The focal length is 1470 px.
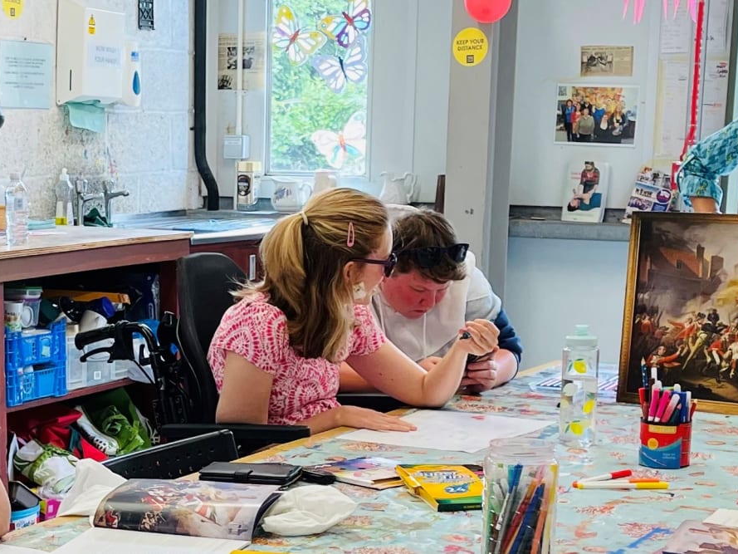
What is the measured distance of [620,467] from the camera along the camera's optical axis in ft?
8.15

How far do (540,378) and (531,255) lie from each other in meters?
1.98

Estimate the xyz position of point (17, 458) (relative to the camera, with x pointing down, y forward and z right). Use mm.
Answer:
(542, 4293, -1042)

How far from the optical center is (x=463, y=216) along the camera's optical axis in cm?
452

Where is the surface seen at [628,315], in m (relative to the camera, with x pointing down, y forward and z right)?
(0.07, 2.98, 0.50)

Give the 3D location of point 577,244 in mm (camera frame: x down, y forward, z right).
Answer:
(-114, 5343, 723)

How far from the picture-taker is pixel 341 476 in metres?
2.30

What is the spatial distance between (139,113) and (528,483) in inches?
155

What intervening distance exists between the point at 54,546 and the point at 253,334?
3.45ft

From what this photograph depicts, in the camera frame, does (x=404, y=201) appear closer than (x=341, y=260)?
No

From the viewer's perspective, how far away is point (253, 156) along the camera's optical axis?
19.0 ft

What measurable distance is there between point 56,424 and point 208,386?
1.48m

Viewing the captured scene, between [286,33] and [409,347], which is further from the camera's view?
[286,33]

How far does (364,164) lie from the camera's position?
18.8 feet

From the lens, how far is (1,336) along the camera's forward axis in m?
3.97

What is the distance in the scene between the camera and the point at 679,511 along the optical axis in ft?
7.21

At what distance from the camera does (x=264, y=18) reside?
18.7ft

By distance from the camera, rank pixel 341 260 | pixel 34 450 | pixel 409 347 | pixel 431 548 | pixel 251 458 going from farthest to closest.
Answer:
pixel 34 450 > pixel 409 347 > pixel 341 260 > pixel 251 458 > pixel 431 548

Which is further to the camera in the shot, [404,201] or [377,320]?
[404,201]

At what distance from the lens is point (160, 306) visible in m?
4.70

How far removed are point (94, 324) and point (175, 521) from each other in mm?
2592

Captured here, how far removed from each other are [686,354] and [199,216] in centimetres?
300

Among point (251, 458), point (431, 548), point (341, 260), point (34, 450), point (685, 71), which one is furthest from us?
point (685, 71)
